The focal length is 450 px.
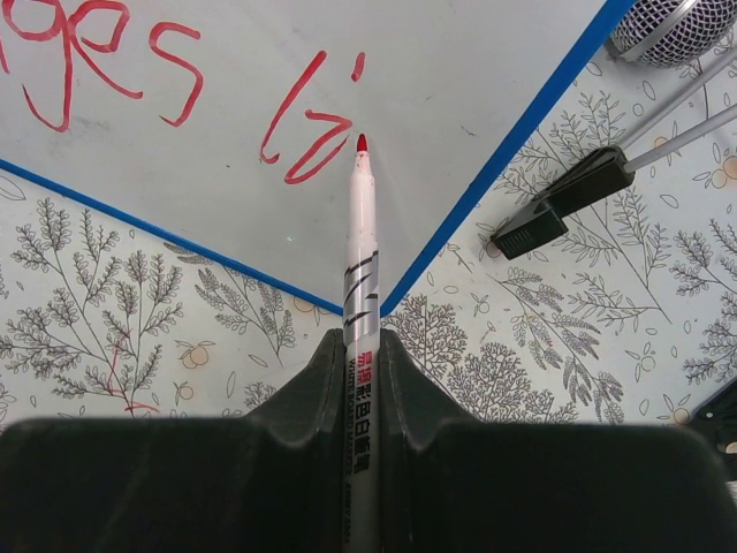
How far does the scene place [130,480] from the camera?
0.098 feet

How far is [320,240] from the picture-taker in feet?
0.64

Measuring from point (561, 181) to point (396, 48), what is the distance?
12.8 centimetres

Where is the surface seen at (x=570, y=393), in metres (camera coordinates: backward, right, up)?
(-0.242, 0.108, -0.060)

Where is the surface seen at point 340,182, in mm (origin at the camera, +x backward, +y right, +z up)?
(-169, -11, 37)

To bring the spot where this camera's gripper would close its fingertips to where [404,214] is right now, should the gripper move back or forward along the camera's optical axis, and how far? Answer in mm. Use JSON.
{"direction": "forward", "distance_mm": 22}

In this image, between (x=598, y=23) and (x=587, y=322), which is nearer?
(x=598, y=23)

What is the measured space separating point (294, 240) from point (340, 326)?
5.6 centimetres

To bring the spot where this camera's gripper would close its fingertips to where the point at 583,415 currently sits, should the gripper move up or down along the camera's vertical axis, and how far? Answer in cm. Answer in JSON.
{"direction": "down", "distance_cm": 5.3}

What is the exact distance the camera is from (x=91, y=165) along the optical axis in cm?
19.4

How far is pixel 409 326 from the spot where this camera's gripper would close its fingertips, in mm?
87

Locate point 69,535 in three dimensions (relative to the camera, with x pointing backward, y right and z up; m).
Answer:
(-0.028, -0.019, -0.016)

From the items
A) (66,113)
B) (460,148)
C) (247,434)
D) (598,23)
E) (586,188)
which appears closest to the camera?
(247,434)

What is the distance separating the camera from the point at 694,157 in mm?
236

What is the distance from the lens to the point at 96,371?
225 millimetres

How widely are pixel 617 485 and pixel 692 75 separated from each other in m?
0.28

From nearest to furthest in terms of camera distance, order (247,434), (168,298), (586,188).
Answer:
1. (247,434)
2. (586,188)
3. (168,298)

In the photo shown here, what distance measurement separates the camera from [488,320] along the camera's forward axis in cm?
23.6

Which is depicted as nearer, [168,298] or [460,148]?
[460,148]

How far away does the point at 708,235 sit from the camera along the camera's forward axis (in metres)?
0.24

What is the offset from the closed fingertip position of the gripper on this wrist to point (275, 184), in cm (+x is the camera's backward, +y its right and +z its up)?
(-2.8, -3.5, 5.7)

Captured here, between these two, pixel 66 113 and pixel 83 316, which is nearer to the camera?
pixel 66 113

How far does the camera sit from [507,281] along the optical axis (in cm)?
23.5

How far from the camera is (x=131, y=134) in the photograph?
0.18 metres

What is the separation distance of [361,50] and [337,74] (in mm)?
11

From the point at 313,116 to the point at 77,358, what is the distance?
0.17m

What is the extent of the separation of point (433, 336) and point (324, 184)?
10.4 cm
